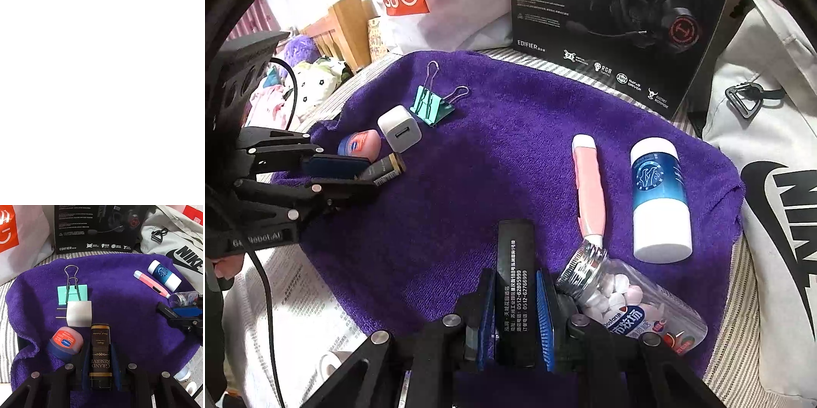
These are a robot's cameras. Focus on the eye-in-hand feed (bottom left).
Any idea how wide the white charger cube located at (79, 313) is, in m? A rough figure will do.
0.03 m or so.
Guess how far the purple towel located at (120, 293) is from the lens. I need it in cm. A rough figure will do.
18 cm.
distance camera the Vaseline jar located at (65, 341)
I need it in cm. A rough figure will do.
It's about 11 cm away.
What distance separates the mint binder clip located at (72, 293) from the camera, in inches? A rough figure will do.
Estimated at 6 in.
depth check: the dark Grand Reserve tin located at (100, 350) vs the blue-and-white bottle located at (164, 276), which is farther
The blue-and-white bottle lies farther out.
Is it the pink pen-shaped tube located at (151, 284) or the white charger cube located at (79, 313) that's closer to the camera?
It looks like the white charger cube is nearer.
